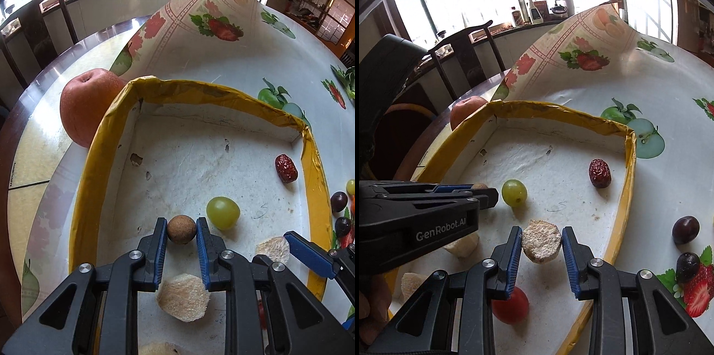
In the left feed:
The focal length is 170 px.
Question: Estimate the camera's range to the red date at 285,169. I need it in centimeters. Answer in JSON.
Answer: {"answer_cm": 13.7}

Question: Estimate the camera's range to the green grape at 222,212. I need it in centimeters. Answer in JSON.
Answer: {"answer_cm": 11.6}

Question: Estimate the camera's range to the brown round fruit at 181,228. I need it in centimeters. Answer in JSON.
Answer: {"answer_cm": 10.7}

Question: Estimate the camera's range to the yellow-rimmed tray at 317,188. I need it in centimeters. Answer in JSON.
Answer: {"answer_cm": 11.9}

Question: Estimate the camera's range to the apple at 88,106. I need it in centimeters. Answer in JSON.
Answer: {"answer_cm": 10.8}

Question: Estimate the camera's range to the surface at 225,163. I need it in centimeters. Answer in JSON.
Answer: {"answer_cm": 15.0}

